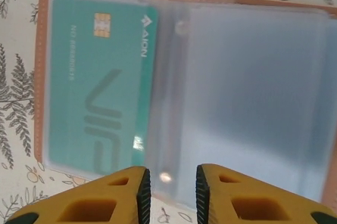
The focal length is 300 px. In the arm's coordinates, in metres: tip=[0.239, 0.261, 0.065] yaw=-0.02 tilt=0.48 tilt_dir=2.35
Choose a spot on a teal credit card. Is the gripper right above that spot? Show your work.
Teal credit card: at (99, 87)
Where the gripper would land: (208, 134)
Offset right in the image ~ -0.052 m
Offset up in the image ~ 0.020 m
Image right, in the arm's axes = (cos(yaw), sin(yaw)) = (cos(-0.02), sin(-0.02)) = (1.000, -0.020)
Image up, in the arm's axes = (-sin(yaw), cos(yaw)) = (0.020, 1.000)
Move = offset right * image right + offset up * image up = -0.052 * (1.000, -0.020) + 0.020 * (0.020, 1.000) = (-0.052, 0.021) m
Target = tip + move = (0.239, 0.261) + (-0.052, 0.021) = (0.187, 0.282) m
Length of the move = sqrt((-0.052)**2 + 0.021**2) = 0.056 m
Lined up (within 0.02 m)? 0.056 >= 0.02, so no
